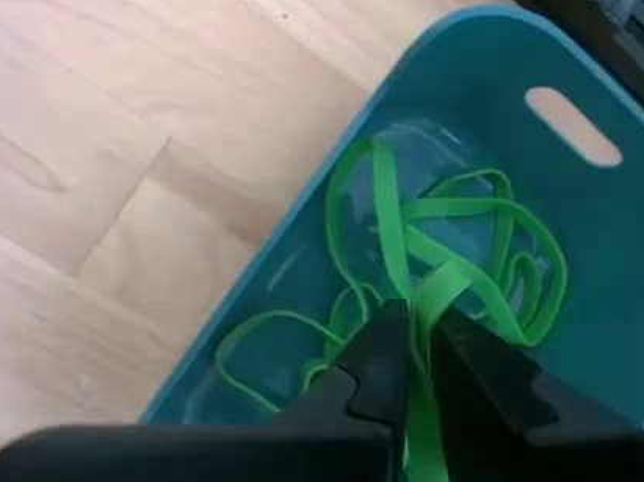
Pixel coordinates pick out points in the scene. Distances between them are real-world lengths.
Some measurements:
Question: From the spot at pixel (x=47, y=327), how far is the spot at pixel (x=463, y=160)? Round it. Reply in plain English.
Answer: Between the spot at pixel (x=47, y=327) and the spot at pixel (x=463, y=160), the distance is 13cm.

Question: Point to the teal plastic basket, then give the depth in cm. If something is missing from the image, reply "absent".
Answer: (x=643, y=246), 14cm

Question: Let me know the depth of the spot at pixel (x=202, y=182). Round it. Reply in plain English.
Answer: Judging by eye, the spot at pixel (x=202, y=182) is 15cm from the camera.

